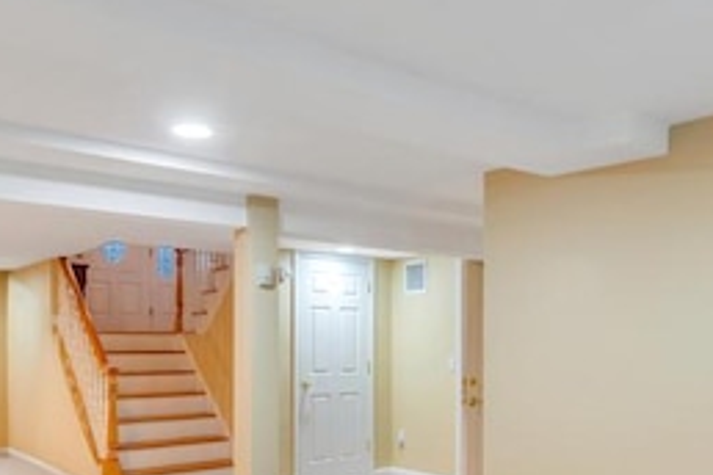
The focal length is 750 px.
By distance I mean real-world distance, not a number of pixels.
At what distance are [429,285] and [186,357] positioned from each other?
109 inches

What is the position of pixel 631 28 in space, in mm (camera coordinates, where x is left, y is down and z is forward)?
(-782, -573, 2207)

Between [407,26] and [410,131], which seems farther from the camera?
[410,131]

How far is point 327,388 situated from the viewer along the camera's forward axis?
257 inches

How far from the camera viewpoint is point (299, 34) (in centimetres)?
224

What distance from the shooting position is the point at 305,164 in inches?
144

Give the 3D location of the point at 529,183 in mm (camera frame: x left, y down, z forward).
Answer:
(-826, -234, 3612)

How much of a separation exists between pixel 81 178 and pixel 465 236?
2685 mm

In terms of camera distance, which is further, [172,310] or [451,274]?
[172,310]

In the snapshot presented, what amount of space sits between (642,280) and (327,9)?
1.85 m

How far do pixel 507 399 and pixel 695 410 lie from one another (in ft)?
3.03

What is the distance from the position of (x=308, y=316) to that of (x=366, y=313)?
651 mm

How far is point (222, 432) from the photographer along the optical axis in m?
6.89

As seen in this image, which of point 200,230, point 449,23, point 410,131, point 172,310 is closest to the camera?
point 449,23

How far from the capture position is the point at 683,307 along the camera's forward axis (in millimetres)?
3008

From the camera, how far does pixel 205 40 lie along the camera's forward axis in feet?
6.78

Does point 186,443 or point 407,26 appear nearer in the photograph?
point 407,26

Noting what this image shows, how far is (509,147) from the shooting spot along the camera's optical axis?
9.71 ft

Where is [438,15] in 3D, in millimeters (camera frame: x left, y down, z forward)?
(-223, -578, 2119)

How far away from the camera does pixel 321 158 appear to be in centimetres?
355

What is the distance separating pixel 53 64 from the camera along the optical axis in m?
2.43

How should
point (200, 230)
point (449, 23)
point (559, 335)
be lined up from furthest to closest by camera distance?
point (200, 230), point (559, 335), point (449, 23)

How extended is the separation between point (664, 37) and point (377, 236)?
277cm
